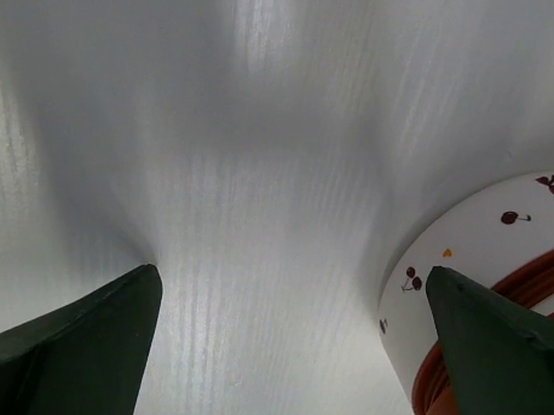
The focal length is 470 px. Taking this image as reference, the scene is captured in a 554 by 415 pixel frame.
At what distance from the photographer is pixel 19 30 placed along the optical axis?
106 mm

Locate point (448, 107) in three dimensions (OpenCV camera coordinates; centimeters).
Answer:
(5.4, -3.2, 14.6)

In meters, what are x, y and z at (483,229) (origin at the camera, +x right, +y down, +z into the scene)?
(0.069, 0.007, 0.154)

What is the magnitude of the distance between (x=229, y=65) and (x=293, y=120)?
0.081 ft

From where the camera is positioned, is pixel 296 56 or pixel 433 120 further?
pixel 433 120

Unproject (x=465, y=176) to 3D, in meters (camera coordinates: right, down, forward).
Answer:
(0.067, -0.011, 0.165)

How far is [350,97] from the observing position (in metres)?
0.136

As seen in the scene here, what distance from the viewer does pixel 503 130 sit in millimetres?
157

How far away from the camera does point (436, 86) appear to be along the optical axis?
0.461 ft

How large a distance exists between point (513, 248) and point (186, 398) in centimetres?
14.4

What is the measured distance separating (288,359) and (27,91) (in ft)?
0.472

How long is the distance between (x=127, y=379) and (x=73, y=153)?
60 mm

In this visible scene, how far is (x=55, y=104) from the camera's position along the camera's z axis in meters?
0.118

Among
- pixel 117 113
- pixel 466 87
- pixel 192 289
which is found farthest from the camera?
pixel 192 289

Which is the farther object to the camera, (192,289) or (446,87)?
(192,289)

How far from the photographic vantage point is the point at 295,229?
16.0cm

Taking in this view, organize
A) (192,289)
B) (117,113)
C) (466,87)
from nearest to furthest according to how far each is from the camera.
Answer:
1. (117,113)
2. (466,87)
3. (192,289)

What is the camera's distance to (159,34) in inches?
4.47

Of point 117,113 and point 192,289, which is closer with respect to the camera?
point 117,113

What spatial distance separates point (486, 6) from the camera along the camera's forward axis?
5.08 inches

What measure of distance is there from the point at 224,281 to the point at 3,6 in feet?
0.332

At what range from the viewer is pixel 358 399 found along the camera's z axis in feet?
0.784

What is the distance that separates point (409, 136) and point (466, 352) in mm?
68
